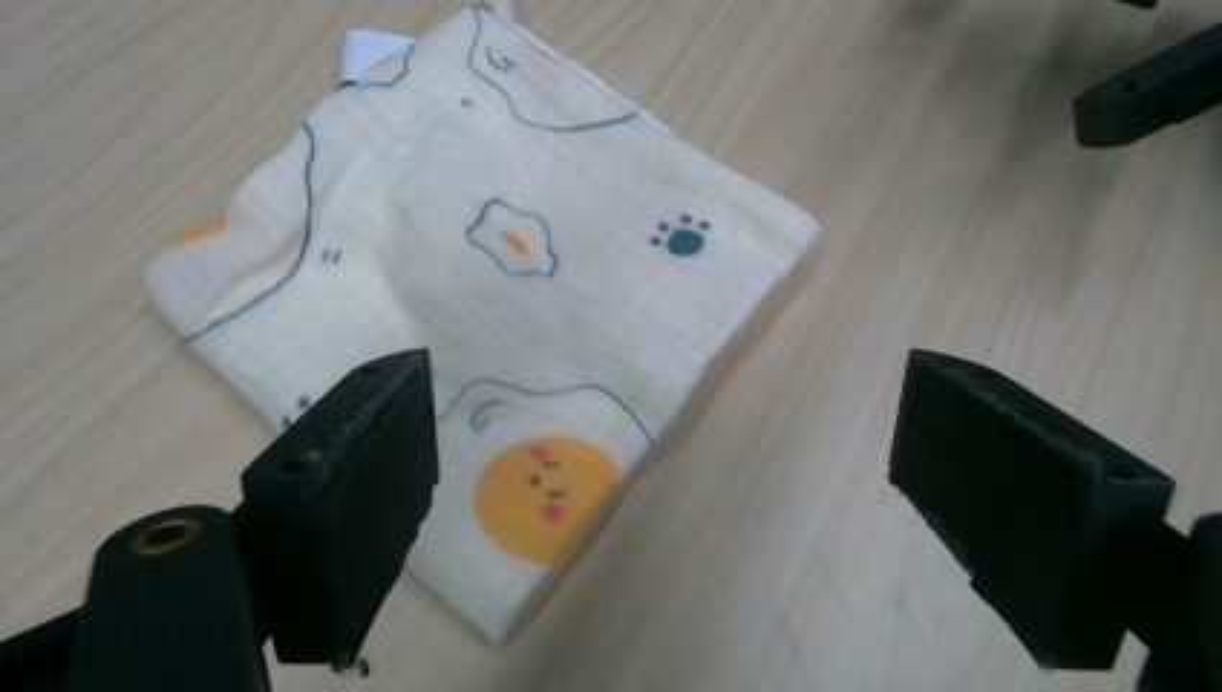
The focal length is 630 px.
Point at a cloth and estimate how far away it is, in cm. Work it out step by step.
Location: (482, 220)
Edge pixels: (300, 129), (659, 436)
Apparent span = √((659 - 300)² + (436 - 129)²) = 472 px
Real span ≈ 14.1 cm
Distance = focal length · real span / apparent span = 630 · 14.1 / 472 = 18.8 cm
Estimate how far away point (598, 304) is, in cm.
18.1
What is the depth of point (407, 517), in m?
0.085
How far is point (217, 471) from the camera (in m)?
0.167
